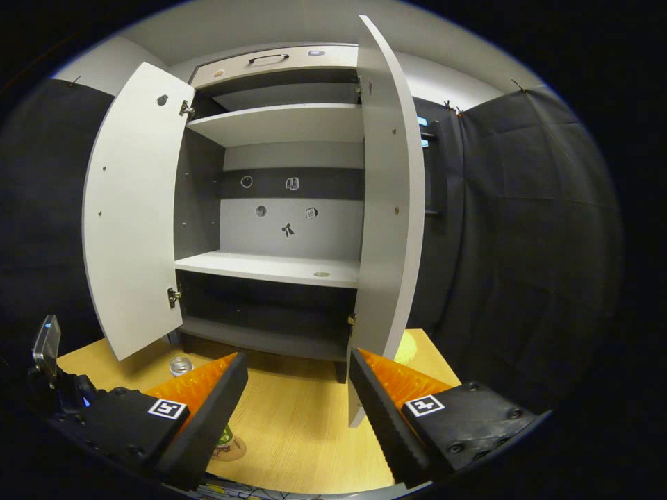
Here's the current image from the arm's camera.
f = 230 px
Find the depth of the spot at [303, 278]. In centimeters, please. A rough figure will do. approximately 46 cm
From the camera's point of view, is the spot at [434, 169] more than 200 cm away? no
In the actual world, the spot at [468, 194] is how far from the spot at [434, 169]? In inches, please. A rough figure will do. approximately 9 in
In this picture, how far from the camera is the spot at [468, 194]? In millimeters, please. approximately 948 mm
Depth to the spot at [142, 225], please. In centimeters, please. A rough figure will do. approximately 34 cm
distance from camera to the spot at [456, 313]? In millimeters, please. approximately 974 mm
